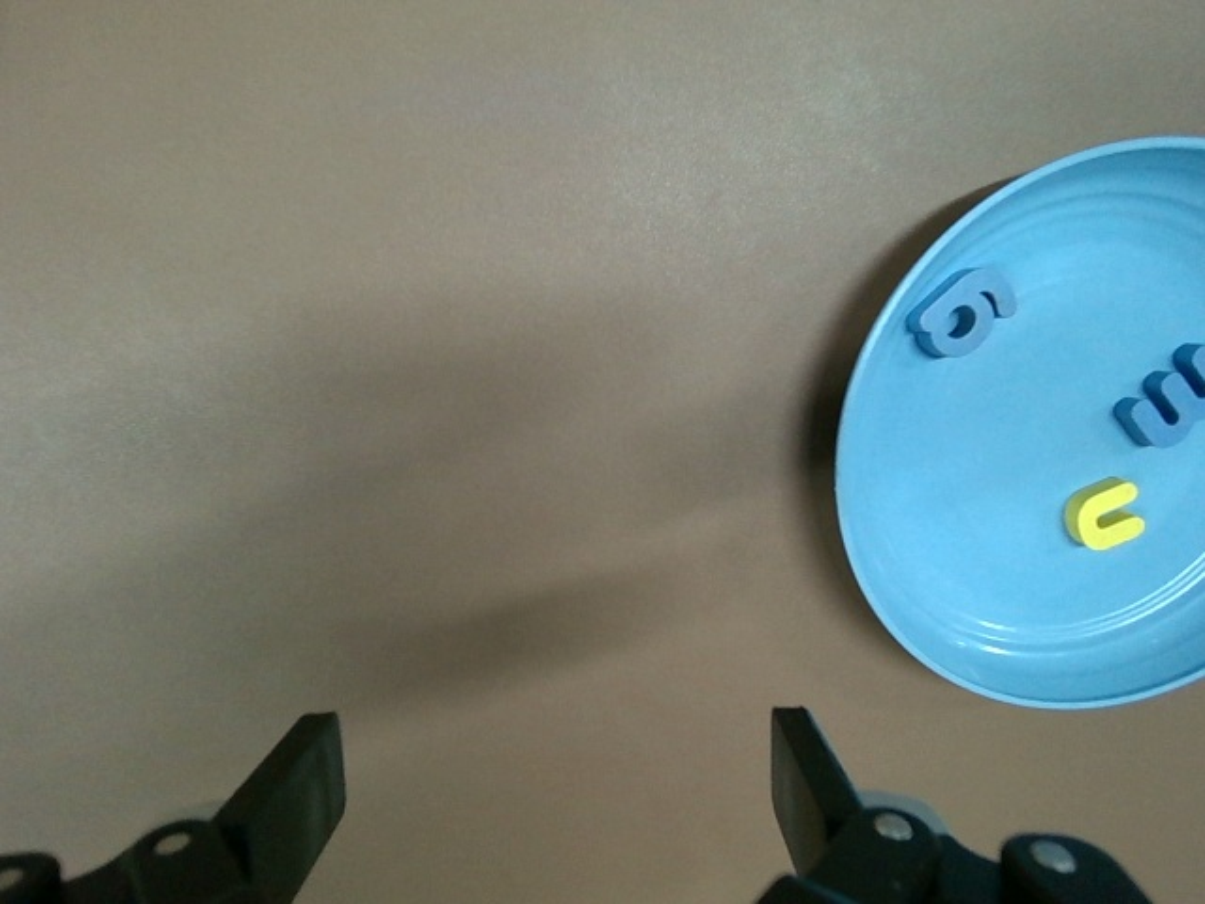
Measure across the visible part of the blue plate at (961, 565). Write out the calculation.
Physical span ≈ 18.3 cm
Edges: (1019, 177), (1019, 703)
Span in pixels = 703 − 177 = 526 px
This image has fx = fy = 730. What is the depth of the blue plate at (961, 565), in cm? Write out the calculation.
Depth = focal length × physical span / span in pixels = 730 × 18.3 / 526 = 25.4 cm
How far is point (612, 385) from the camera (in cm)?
25.3
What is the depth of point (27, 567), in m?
0.254
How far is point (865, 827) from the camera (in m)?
0.105
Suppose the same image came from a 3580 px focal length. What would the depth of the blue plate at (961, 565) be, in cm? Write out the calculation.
Depth = focal length × physical span / span in pixels = 3580 × 18.3 / 526 = 124.6 cm
